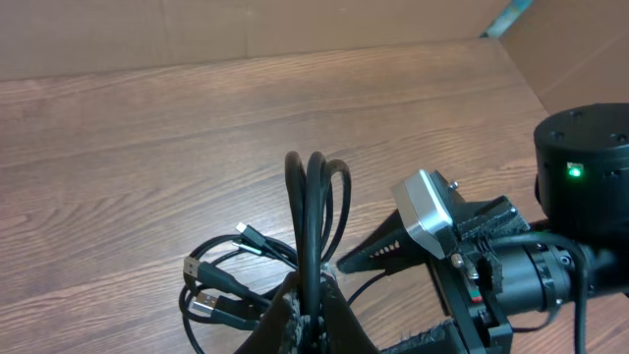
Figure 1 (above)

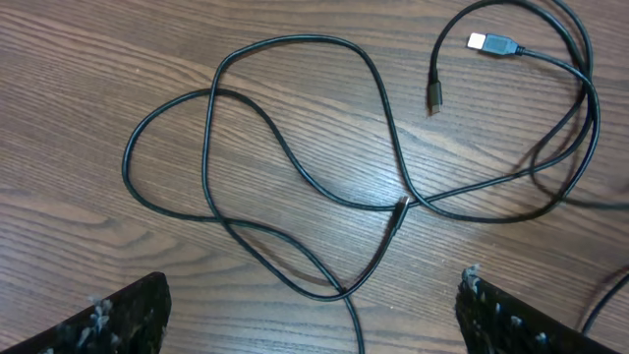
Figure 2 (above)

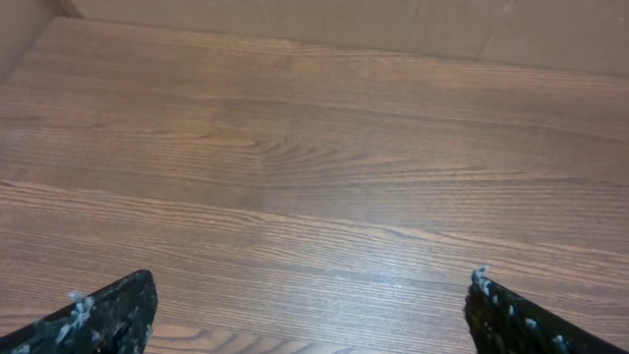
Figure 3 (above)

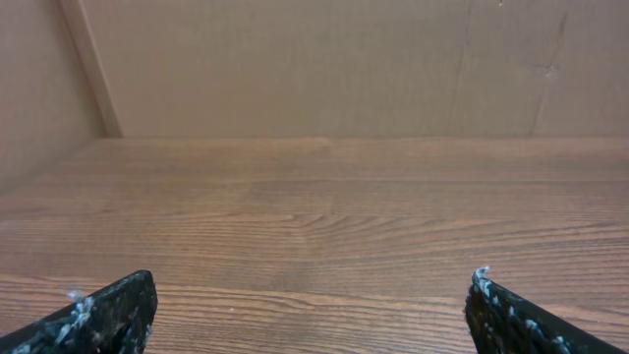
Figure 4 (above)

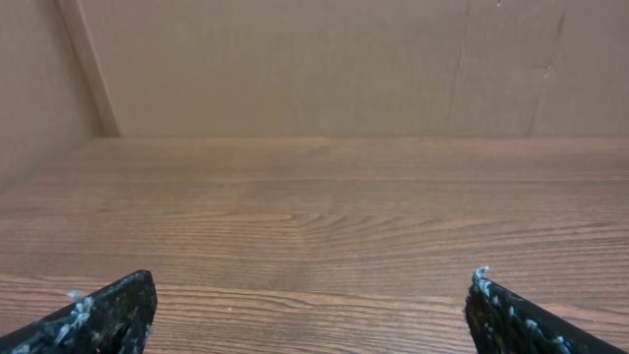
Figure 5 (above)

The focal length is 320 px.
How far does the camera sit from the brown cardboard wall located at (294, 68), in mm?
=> 577 mm
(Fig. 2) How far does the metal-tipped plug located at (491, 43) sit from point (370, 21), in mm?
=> 114 mm
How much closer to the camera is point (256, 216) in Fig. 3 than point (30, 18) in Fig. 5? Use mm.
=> 100 mm
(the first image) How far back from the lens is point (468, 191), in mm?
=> 676 mm
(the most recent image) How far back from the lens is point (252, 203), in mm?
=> 439 mm
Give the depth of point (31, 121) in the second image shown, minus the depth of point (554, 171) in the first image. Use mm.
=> 114 mm
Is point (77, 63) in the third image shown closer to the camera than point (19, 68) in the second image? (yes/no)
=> no
